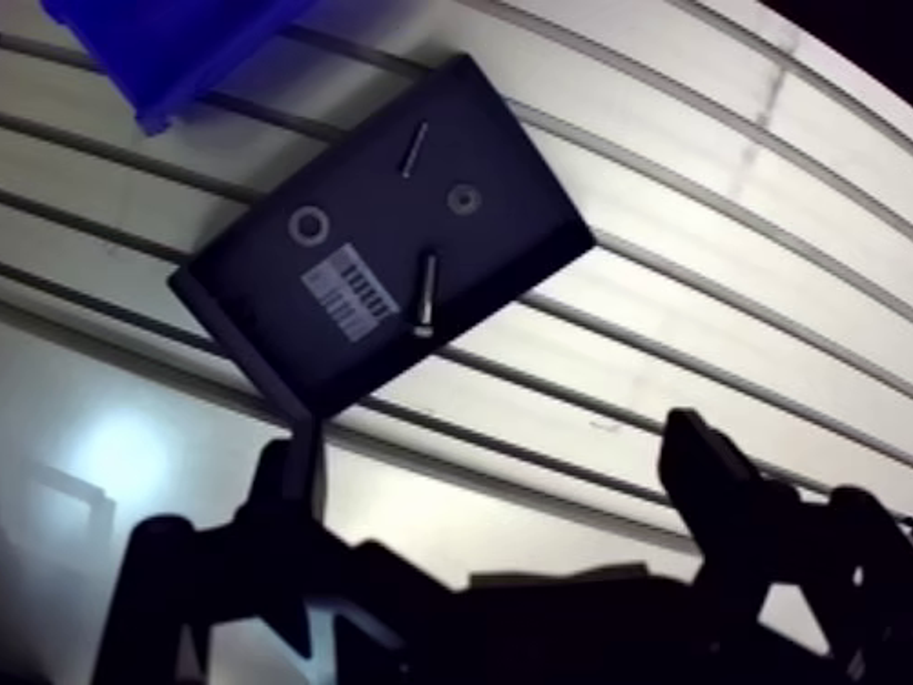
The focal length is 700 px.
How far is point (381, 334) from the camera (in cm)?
41.7
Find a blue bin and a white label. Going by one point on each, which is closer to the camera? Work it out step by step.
Blue bin: pixel (161, 48), depth ≈ 36.2 cm
White label: pixel (348, 292), depth ≈ 40.8 cm
Compare the depths: 36.2 < 40.8
Closer: blue bin
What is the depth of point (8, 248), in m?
0.42
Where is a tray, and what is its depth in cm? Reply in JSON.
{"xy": [254, 301], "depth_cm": 41.5}
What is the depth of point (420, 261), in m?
0.40
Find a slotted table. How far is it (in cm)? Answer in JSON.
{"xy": [733, 274], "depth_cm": 39.0}
